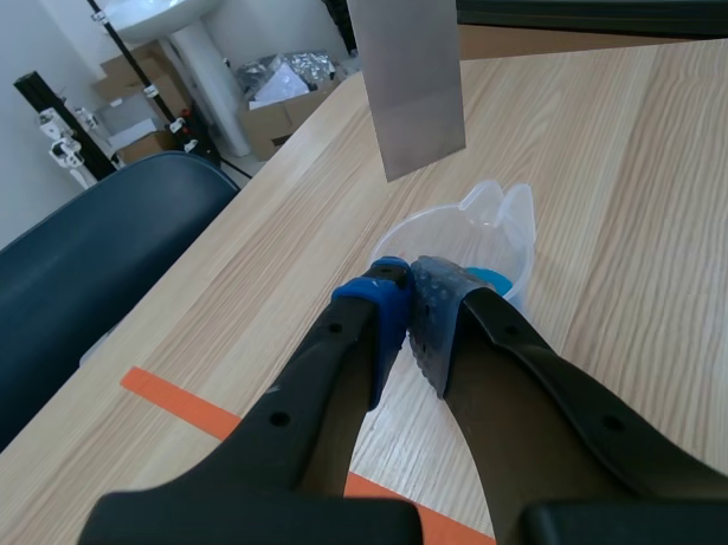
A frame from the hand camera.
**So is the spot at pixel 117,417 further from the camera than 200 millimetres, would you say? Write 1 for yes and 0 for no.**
1

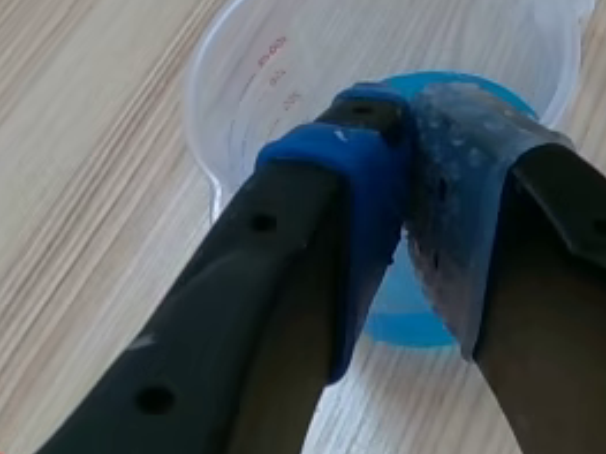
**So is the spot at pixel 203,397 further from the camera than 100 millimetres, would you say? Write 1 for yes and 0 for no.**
0

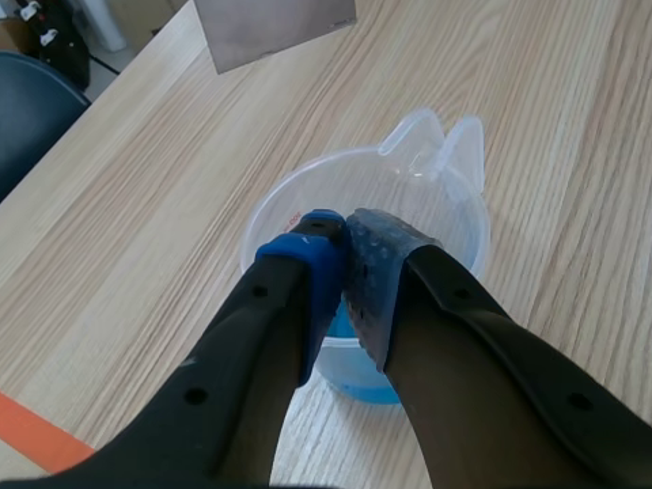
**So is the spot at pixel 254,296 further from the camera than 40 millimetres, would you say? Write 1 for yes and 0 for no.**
1

